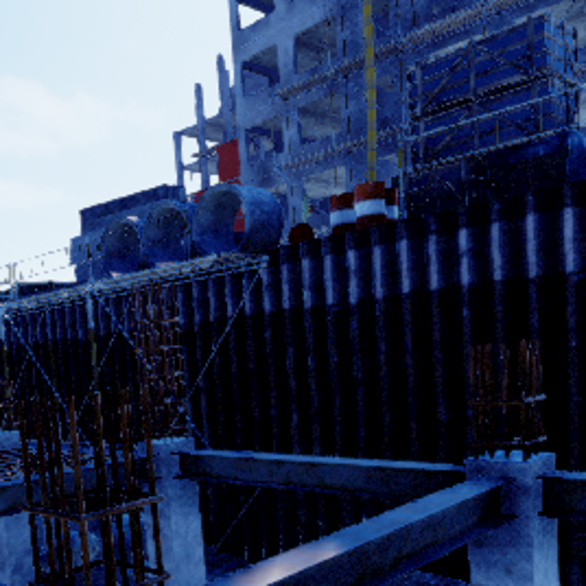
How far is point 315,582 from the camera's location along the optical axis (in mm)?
4567

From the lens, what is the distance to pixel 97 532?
54.8 feet

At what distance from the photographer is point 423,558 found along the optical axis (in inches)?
218

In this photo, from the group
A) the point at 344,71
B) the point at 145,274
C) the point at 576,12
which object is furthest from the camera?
the point at 344,71

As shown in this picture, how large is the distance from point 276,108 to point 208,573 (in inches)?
1381

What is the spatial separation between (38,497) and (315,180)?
4003 cm

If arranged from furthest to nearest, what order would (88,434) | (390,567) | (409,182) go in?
(88,434) > (409,182) > (390,567)

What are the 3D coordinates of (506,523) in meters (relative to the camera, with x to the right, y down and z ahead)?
(1.98, 2.23, 6.87)

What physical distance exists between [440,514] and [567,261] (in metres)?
6.14

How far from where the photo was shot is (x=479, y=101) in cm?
1300

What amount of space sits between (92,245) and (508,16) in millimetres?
21861

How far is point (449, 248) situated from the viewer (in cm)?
1234

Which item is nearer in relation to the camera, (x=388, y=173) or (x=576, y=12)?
(x=576, y=12)

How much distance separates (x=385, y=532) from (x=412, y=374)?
753cm

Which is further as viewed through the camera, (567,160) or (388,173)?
(388,173)

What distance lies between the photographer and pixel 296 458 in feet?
28.6

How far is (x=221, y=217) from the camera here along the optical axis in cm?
1698

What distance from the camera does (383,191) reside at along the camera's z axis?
552 inches

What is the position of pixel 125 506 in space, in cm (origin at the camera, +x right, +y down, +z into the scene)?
(-78, 100, 310)

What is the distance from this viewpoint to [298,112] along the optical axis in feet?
145

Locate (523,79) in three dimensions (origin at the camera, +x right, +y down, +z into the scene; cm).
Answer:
(339, -314, 1263)

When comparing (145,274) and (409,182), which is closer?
(409,182)

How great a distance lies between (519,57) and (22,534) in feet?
39.6
